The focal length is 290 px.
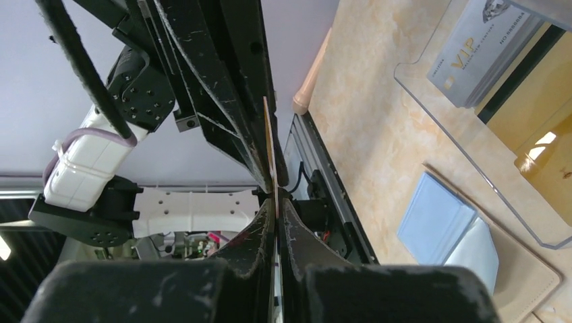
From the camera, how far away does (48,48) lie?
0.553 m

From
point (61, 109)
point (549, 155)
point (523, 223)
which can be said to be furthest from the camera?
point (61, 109)

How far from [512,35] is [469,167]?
11.9cm

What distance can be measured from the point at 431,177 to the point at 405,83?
128 mm

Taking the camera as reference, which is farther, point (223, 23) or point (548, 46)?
point (548, 46)

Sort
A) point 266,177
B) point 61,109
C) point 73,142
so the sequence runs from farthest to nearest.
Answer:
point 61,109 → point 73,142 → point 266,177

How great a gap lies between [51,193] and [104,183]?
61 mm

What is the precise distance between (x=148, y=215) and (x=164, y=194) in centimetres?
4.1

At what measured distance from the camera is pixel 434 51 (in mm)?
320

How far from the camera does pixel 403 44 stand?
0.369 meters

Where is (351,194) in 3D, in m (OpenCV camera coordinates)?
(0.110, 0.052, 0.492)

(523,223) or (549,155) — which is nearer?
(549,155)

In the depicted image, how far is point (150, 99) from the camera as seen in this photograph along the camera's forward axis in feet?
0.894

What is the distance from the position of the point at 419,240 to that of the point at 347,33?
366mm

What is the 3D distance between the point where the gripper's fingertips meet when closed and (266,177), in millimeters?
20

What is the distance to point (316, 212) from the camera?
54.3 centimetres

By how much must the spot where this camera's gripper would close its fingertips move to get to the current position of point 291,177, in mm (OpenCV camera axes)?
(17, 19, 657)

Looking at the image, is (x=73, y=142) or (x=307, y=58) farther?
(x=307, y=58)

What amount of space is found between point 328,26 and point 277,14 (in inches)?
4.54

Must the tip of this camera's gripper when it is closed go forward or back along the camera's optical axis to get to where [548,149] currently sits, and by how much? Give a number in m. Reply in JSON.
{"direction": "forward", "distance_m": 0.041}

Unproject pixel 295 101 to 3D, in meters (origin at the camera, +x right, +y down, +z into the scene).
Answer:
(0.022, -0.153, 0.719)

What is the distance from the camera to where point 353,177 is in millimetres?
490

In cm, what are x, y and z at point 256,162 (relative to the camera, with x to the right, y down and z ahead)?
(-1.6, -0.1, 16.3)

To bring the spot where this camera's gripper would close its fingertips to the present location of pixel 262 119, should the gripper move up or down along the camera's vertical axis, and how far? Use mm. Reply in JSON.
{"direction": "up", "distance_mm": 46}

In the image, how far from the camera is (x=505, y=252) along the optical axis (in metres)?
0.244

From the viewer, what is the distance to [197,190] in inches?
34.29

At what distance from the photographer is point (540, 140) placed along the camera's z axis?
0.201 metres
